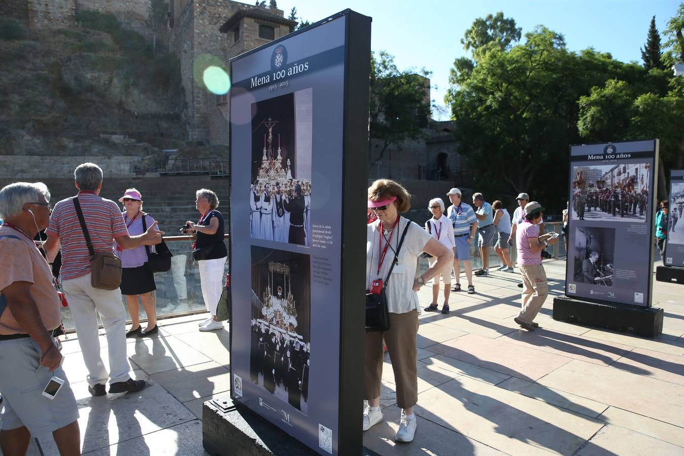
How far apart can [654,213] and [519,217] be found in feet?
11.6

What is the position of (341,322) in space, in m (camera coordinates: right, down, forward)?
(0.00, 0.49, 2.50)

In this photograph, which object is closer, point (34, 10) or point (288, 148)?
point (288, 148)

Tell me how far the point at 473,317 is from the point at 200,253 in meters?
4.08

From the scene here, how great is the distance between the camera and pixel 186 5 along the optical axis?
149 ft

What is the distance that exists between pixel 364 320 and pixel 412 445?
146 centimetres

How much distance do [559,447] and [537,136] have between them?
115 ft

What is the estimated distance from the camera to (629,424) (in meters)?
3.82

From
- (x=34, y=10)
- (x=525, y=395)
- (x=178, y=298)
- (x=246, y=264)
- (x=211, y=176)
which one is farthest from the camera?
(x=34, y=10)

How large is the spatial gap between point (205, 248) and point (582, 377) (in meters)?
4.59

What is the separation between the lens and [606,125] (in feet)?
104

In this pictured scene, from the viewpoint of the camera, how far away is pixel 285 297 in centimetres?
289

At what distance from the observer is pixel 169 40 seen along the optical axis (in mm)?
52062

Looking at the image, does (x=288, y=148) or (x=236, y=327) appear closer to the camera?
(x=288, y=148)

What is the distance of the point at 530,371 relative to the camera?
502 centimetres

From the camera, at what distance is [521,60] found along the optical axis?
119ft

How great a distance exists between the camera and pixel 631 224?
648cm

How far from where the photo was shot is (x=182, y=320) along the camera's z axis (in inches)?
276

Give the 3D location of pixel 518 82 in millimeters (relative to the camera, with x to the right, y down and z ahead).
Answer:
(13387, -11076, 36500)

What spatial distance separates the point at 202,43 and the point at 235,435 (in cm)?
4492

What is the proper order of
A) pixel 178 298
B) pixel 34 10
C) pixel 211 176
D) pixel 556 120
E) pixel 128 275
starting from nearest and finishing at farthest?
pixel 128 275, pixel 178 298, pixel 211 176, pixel 556 120, pixel 34 10

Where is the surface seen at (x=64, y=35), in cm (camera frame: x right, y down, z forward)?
(-2745, -1903, 4750)

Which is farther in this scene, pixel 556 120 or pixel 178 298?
pixel 556 120
